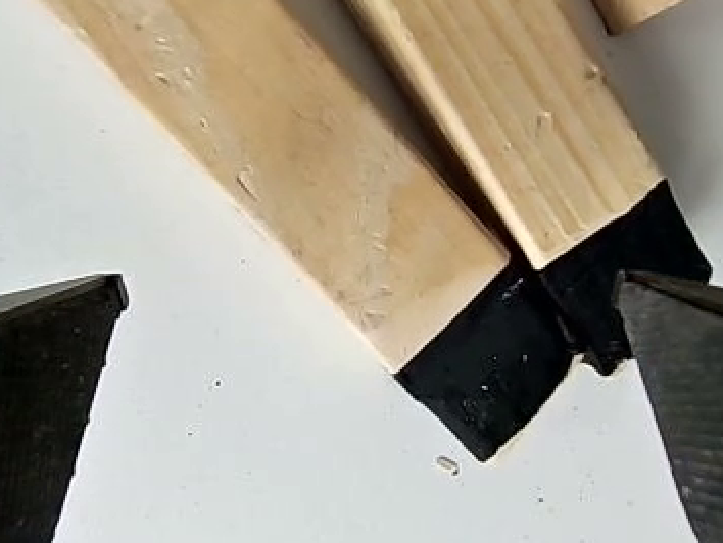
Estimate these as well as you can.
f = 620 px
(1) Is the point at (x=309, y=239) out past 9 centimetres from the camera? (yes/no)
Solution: yes
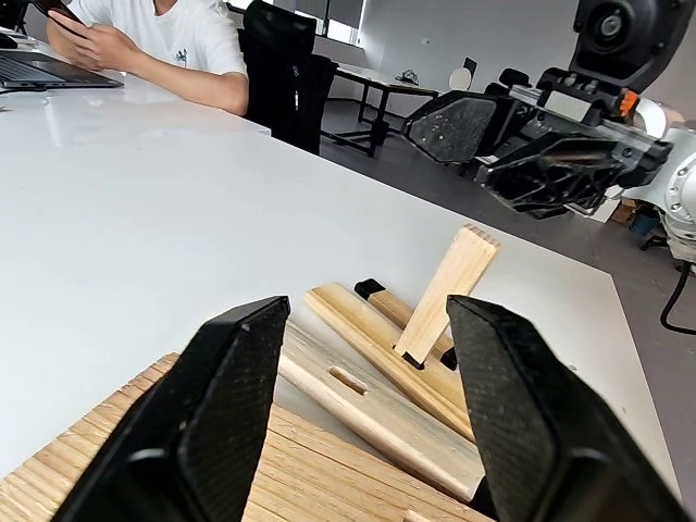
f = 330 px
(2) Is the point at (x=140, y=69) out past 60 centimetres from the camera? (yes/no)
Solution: yes
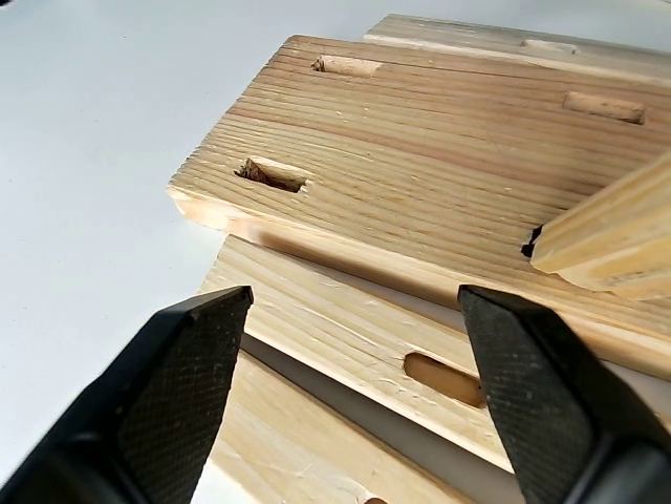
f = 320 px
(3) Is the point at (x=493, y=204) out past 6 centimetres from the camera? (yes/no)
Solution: yes
